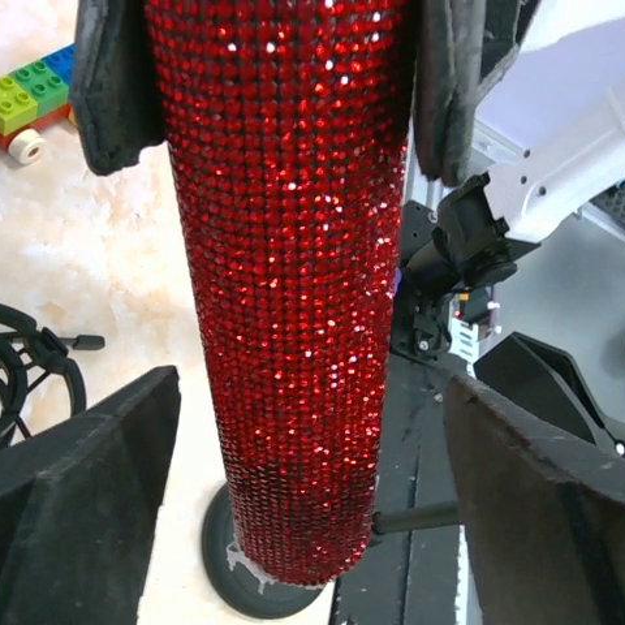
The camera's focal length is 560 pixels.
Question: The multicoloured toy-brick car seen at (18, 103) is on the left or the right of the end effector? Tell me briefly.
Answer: Left for the multicoloured toy-brick car seen at (18, 103).

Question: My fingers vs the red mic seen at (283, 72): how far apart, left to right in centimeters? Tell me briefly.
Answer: My estimate is 0.3 centimeters to the left.

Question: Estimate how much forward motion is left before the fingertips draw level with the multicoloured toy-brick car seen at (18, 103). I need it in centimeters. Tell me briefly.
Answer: 31.3 centimeters or so.

